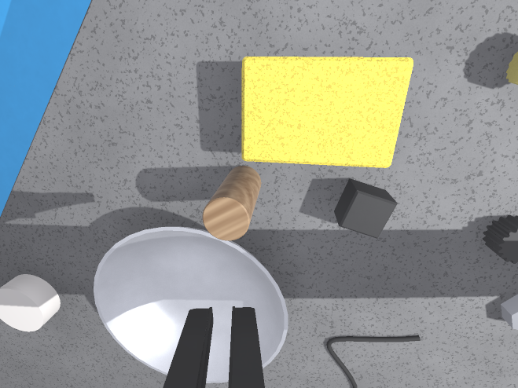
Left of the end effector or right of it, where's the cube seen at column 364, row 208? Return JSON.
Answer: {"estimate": "right"}
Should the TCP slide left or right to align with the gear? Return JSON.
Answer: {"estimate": "right"}
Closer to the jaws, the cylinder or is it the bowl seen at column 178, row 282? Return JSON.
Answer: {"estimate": "cylinder"}
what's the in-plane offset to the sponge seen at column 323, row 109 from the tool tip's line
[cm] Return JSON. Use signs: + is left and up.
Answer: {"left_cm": -5.5, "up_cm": 6.2}
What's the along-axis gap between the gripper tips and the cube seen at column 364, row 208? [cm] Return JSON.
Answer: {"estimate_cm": 9.6}
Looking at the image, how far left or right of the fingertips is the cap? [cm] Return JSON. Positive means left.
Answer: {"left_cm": 21.3}
